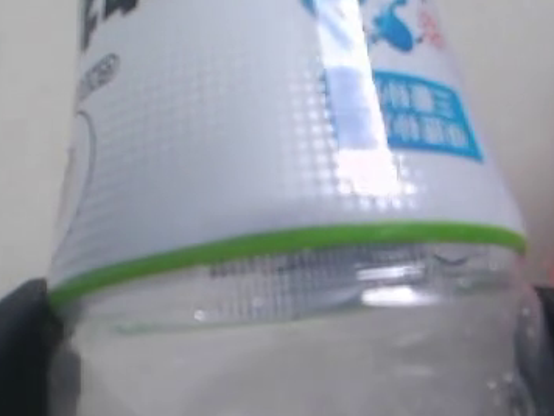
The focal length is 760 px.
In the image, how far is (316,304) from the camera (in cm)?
8.3

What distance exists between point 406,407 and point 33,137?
250 millimetres

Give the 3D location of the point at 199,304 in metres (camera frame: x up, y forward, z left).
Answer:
(-0.010, 0.086, 0.008)

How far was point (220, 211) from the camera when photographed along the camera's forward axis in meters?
0.084

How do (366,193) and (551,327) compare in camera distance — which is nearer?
(366,193)

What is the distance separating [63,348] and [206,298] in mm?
23

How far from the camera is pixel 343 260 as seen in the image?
83 millimetres

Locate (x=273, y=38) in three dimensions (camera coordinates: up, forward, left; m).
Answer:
(0.020, 0.088, 0.000)

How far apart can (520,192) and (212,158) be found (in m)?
0.221

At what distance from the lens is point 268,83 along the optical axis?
0.087m

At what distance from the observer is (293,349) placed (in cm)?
8.4

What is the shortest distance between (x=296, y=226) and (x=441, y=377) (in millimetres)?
24

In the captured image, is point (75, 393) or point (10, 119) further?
point (10, 119)

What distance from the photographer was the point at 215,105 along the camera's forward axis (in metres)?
0.087

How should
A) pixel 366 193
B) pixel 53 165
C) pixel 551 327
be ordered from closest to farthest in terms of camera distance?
pixel 366 193 < pixel 551 327 < pixel 53 165

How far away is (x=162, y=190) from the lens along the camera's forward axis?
87mm

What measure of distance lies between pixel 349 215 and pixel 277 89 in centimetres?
1.7

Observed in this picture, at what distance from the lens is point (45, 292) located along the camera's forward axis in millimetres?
109

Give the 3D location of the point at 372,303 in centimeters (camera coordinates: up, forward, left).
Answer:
(-1.0, 8.4, -1.0)

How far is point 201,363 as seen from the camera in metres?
0.086

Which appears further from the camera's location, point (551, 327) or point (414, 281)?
point (551, 327)

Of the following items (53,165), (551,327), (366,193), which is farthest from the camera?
(53,165)
